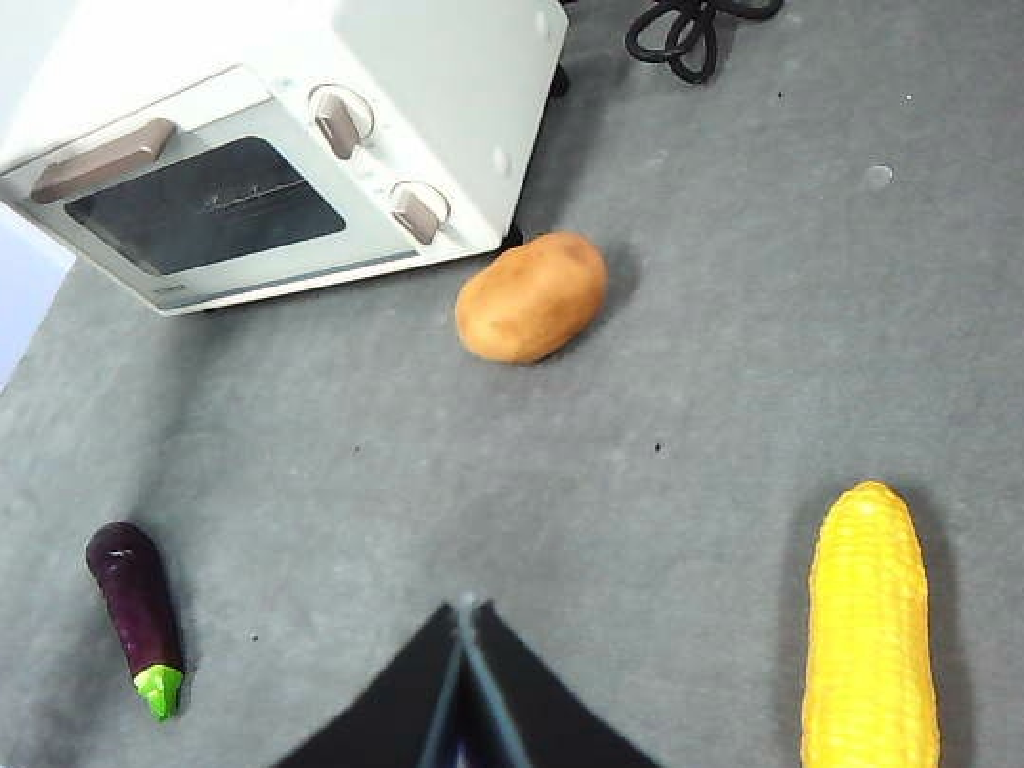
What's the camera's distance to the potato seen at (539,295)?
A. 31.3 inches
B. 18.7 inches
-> B.
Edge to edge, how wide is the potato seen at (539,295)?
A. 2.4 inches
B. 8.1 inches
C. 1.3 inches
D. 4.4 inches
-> A.
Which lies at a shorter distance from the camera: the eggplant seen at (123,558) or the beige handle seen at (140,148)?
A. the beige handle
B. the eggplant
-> A.
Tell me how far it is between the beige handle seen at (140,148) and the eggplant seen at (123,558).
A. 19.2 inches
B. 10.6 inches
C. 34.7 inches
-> B.
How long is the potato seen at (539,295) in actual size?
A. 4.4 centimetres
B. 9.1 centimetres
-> B.
